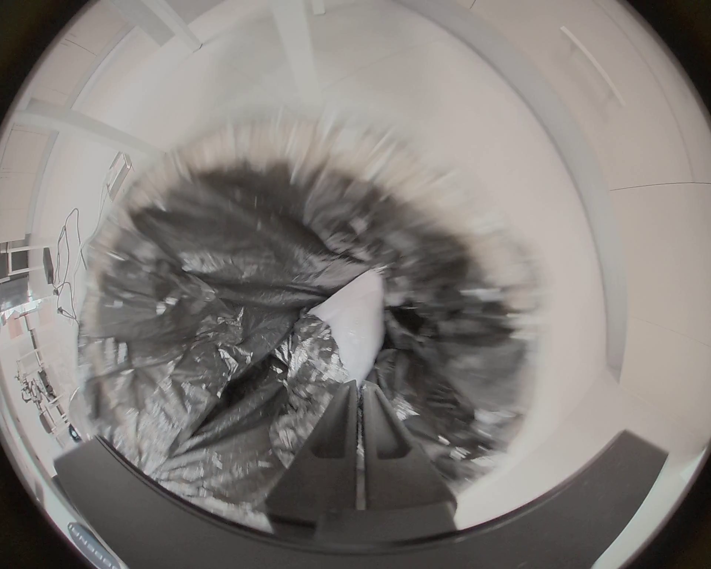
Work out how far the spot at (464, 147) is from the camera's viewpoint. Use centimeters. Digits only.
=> 25.7
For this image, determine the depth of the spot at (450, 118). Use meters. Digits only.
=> 0.248
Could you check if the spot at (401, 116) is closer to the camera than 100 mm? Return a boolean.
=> false
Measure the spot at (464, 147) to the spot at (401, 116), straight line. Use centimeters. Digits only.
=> 11.8
